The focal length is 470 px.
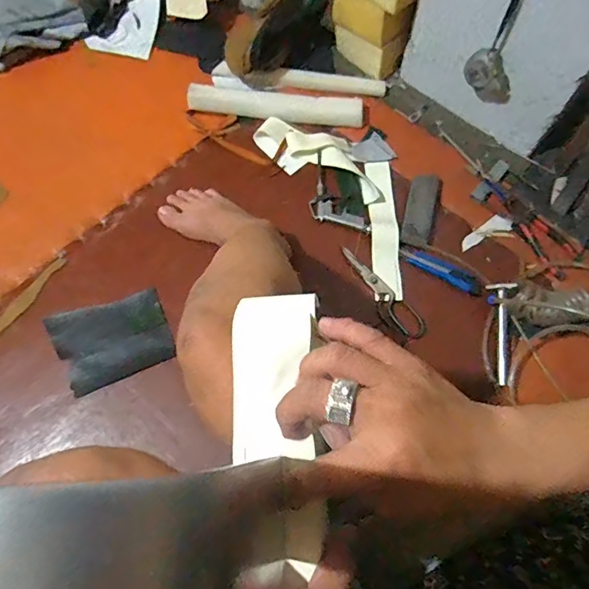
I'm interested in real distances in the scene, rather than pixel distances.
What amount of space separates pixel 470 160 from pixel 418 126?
0.130 metres

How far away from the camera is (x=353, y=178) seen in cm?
88.4

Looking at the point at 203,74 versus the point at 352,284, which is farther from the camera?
the point at 203,74

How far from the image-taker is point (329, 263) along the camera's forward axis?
2.743 feet

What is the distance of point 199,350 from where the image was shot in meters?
0.398

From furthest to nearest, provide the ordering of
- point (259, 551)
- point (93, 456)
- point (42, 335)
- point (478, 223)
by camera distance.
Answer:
point (478, 223), point (42, 335), point (93, 456), point (259, 551)

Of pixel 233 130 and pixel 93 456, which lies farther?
pixel 233 130

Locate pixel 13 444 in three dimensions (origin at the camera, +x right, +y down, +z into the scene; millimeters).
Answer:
(-415, 225, 717)

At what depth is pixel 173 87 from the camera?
3.321 ft

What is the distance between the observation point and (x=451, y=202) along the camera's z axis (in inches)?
35.40

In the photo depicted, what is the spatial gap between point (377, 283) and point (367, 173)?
24.3 cm

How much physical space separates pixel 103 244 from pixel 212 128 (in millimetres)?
309

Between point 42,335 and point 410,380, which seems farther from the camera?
point 42,335

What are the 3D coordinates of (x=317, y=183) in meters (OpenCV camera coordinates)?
(0.046, -0.207, 0.895)

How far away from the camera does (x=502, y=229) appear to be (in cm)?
87.4

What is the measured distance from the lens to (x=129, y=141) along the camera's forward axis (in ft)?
3.149

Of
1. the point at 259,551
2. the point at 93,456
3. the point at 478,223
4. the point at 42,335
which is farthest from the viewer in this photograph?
the point at 478,223

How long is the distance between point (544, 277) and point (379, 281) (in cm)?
30.9

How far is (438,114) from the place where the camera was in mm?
969

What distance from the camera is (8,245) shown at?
0.858 m

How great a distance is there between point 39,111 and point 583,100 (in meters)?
1.027

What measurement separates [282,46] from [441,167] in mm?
399

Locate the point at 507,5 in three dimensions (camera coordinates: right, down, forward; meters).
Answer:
(0.349, -0.468, 0.771)
